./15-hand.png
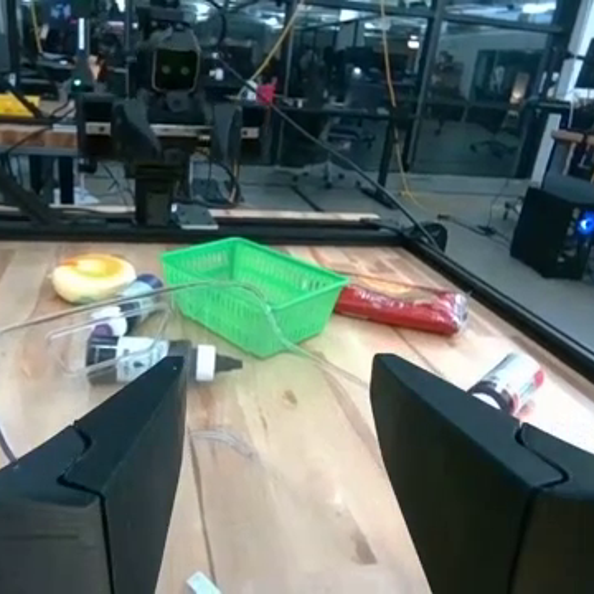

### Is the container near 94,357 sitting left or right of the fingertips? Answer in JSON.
{"answer": "left"}

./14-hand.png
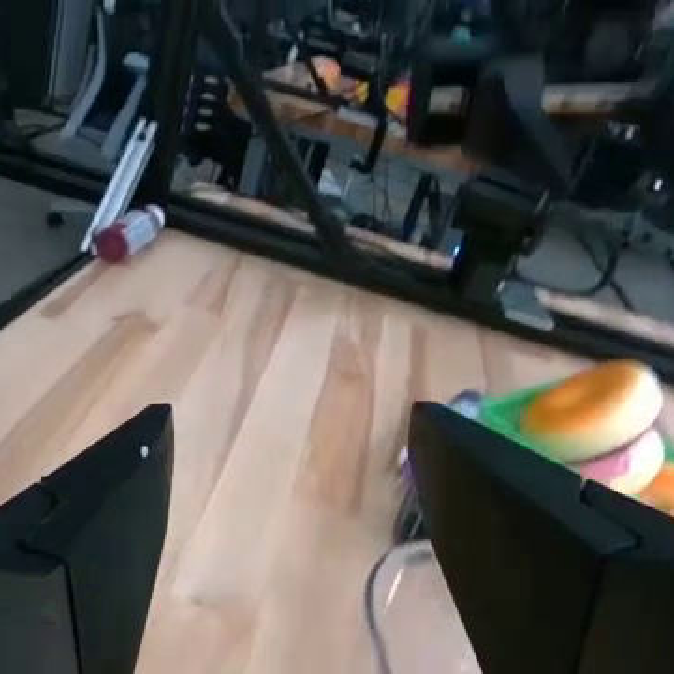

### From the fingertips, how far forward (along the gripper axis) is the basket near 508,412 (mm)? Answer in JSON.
{"answer_mm": 260}

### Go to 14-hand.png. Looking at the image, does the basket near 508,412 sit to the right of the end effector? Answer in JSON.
{"answer": true}

